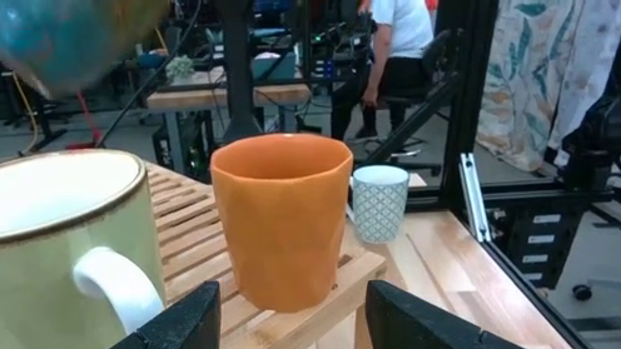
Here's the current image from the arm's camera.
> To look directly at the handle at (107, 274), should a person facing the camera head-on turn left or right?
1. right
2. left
1.
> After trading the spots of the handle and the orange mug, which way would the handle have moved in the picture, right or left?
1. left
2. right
2.
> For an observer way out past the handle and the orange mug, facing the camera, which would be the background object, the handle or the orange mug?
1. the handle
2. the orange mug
1.
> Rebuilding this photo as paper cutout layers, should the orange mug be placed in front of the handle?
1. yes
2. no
2.
